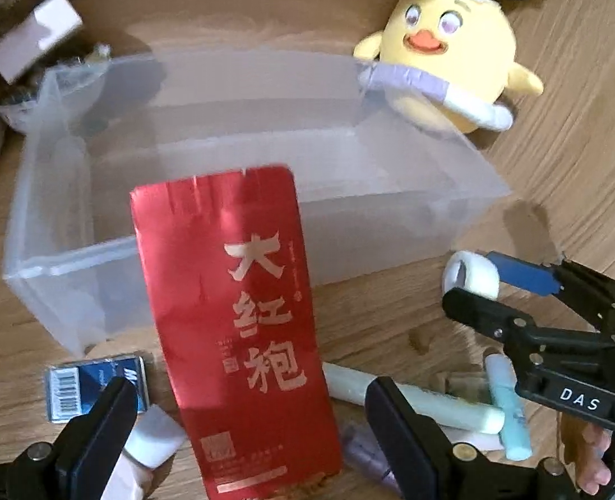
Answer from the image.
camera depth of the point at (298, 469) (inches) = 4.3
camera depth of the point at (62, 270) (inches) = 3.4
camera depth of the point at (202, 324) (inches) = 4.1
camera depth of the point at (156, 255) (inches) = 3.9
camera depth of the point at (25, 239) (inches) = 3.4
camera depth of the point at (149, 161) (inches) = 8.9
